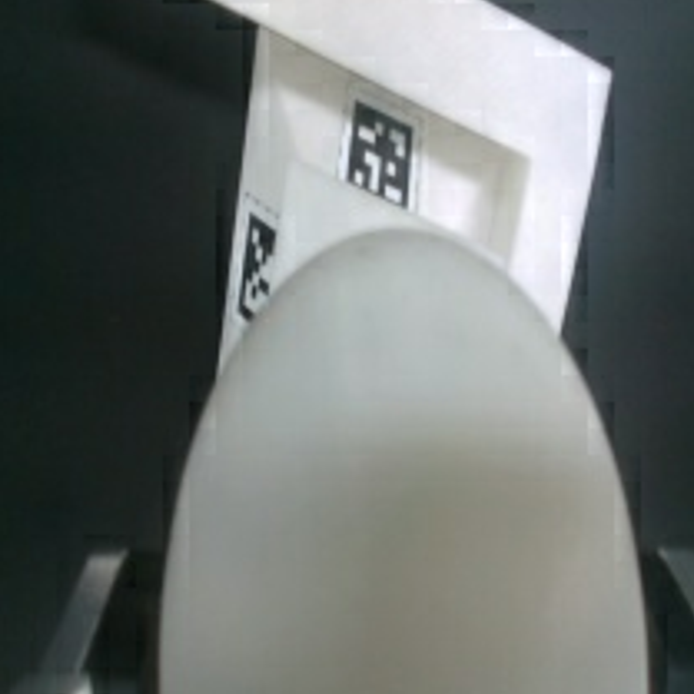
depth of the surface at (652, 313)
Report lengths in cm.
20.0 cm

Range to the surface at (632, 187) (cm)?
19.3 cm

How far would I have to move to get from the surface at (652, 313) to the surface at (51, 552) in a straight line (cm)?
23.4 cm

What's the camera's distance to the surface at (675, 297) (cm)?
20.0 cm

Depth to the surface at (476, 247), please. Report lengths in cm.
17.9 cm

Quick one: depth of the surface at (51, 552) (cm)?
20.1 cm

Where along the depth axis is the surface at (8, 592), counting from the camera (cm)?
20.2 cm

